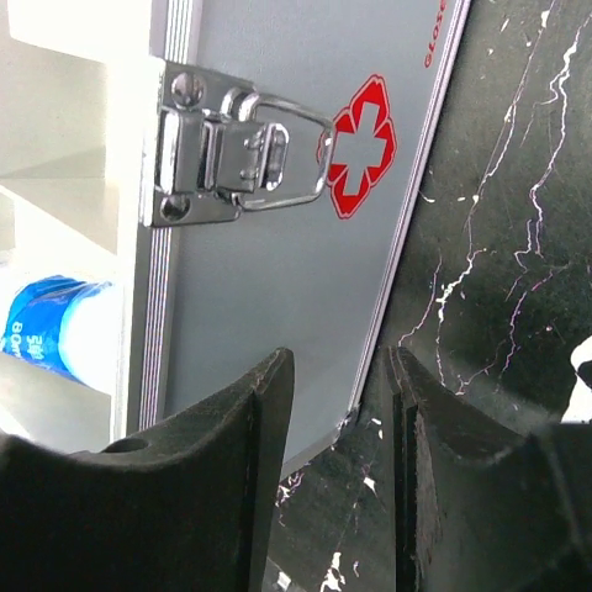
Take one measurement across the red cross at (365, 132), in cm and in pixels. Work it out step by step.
Physical size: about 4.1 cm
Edges: (356, 213), (373, 75)
Size in pixels = sqrt((373 - 356)^2 + (213 - 75)^2) = 139 px
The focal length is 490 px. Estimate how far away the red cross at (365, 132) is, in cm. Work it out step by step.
Depth = focal length * physical size / size in pixels = 490 * 4.1 / 139 = 14.5 cm
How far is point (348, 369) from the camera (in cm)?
20.2
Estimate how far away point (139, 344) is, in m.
0.105
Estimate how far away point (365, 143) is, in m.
0.144
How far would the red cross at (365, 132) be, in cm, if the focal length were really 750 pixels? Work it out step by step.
Depth = focal length * physical size / size in pixels = 750 * 4.1 / 139 = 22.1 cm
